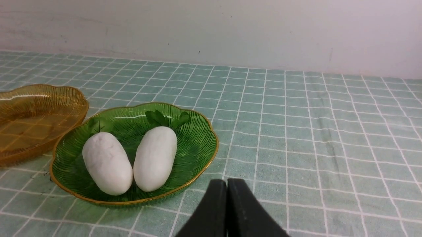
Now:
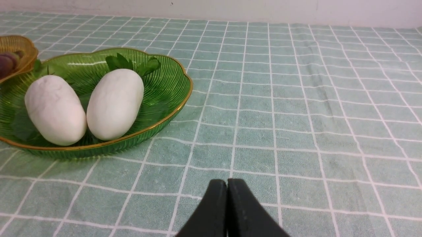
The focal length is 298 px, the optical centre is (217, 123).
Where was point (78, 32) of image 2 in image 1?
[118, 78]
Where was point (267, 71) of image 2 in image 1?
[282, 123]
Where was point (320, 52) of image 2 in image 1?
[331, 105]
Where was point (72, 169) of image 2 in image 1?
[122, 217]
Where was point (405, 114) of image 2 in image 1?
[403, 173]
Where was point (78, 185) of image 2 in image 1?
[128, 232]
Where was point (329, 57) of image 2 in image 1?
[339, 109]
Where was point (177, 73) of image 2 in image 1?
[204, 128]
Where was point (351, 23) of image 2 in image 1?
[362, 73]
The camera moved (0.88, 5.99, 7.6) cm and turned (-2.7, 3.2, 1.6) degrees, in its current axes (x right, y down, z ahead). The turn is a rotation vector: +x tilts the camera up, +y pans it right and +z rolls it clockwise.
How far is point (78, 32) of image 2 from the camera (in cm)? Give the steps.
In image 1: (118, 78)
Lens distortion: small
Without the rotation = (118, 78) rotated by (2.7, -3.2, -1.6) degrees = (97, 66)
Parallax in y = 66 - 32 = 34 px
Pixels from centre = 66 - 123 = -57 px
Depth = (focal length * move down - pixels from centre * move ahead) / parallax = (298 * 5.99 - (-57) * 7.6) / 34 = (1785.02 - (-433.2)) / 34 = 2218.22 / 34 = 65.2 cm
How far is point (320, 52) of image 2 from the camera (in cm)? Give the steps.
In image 1: (331, 105)
Lens distortion: small
Without the rotation = (331, 105) rotated by (2.7, -3.2, -1.6) degrees = (312, 88)
Parallax in y = 88 - 52 = 36 px
Pixels from centre = 88 - 123 = -35 px
Depth = (focal length * move down - pixels from centre * move ahead) / parallax = (298 * 5.99 - (-35) * 7.6) / 36 = (1785.02 - (-266)) / 36 = 2051.02 / 36 = 57.0 cm
